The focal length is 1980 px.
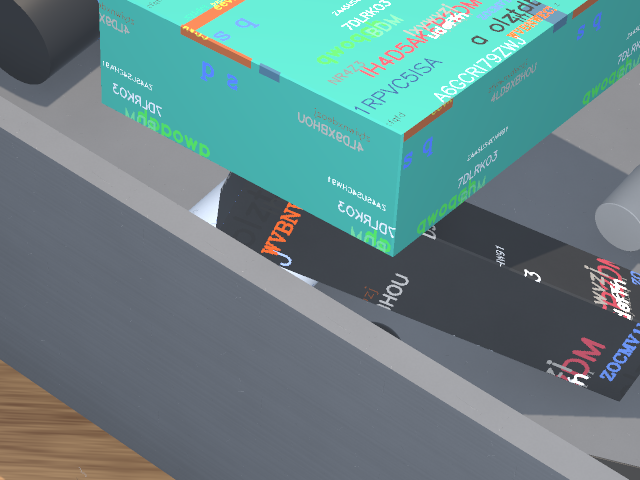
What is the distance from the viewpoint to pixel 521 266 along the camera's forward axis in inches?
34.01

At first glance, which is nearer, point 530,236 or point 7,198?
point 7,198

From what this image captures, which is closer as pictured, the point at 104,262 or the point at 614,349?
the point at 104,262

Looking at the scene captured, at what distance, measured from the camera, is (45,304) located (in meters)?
0.86

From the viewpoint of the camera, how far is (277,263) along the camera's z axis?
2.823 feet

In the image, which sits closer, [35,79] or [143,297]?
[143,297]

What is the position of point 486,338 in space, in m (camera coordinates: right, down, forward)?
(0.074, 0.044, 0.881)

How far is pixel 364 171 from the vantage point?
77.3cm

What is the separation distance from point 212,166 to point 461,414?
0.34 metres

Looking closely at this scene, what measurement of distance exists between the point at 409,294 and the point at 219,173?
173mm

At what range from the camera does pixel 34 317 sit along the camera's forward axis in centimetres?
87.5

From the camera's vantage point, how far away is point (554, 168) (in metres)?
1.01

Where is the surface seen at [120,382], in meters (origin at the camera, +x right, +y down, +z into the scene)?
(-0.087, 0.062, 0.859)

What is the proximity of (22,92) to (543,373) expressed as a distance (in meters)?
0.32

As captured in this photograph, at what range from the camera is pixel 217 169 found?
3.301 feet

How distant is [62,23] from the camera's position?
3.325ft

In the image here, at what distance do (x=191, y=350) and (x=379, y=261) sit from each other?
4.08 inches
